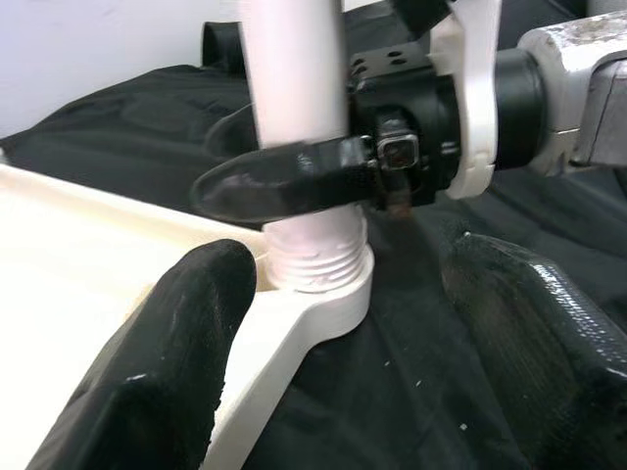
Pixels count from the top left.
1. From where this photo was taken, how far away is the spot at 488,78 in m?
Approx. 0.130 meters
2. Okay, the spot at 422,426 versus the spot at 119,108: which one's closer to the camera?
The spot at 422,426
3. Can you tell if the spot at 143,87 is closer to the camera than the spot at 347,146? Return a boolean.
False
4. Estimate the camera's range to the spot at 227,147. (Unit: m)
Approx. 0.173 meters
